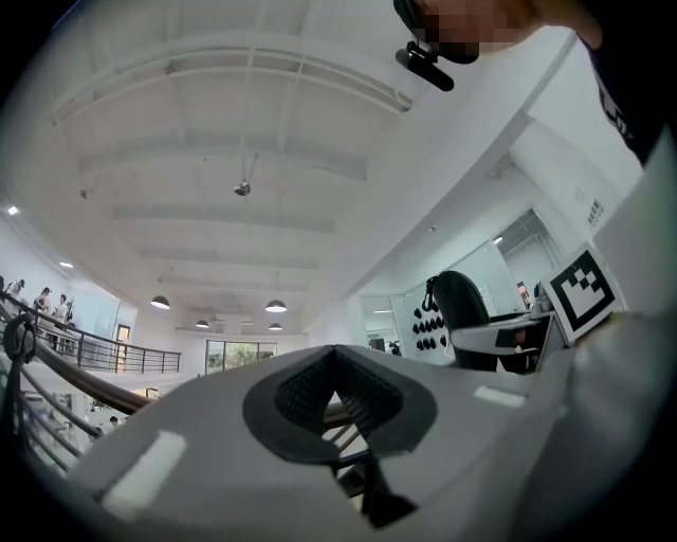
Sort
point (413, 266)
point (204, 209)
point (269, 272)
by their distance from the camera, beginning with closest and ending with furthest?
1. point (204, 209)
2. point (413, 266)
3. point (269, 272)

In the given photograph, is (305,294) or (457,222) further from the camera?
(305,294)

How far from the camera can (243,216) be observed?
116.40 inches

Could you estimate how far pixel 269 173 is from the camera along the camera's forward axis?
2.282 meters

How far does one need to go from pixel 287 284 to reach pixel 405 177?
189.90 inches

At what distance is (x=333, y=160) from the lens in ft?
7.273

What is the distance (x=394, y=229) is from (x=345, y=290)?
5.058 feet

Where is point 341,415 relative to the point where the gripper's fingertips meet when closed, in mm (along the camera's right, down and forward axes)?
(19, 438, 305)

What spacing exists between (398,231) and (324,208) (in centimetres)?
191.5

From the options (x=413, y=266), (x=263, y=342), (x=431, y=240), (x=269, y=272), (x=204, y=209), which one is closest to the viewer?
(x=204, y=209)

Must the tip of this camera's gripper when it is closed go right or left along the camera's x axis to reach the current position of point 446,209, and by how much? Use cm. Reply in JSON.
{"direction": "right", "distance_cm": 105.7}

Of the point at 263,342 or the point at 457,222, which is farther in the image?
the point at 263,342

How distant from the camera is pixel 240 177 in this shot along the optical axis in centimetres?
223.6

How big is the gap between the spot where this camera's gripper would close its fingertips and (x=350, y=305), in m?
3.549

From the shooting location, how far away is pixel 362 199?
2.506 meters

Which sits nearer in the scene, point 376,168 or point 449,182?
point 449,182

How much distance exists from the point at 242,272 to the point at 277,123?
13.098 ft

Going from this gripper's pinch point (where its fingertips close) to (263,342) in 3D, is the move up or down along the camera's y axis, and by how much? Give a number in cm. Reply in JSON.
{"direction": "down", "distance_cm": 294.3}

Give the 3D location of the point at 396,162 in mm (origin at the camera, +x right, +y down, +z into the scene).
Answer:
(784, -1307, 1688)

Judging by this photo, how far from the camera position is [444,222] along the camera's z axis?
2939mm

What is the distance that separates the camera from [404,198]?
1587 millimetres

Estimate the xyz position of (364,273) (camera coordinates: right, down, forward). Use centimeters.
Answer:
(46.4, 8.8, 231.6)

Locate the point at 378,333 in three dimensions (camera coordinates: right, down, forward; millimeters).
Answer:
(1108, 1630, 3655)

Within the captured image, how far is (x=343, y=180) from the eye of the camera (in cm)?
261.2

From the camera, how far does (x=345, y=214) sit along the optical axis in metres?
3.161

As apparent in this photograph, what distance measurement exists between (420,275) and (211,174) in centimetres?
480.1

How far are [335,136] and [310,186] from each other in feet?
3.232
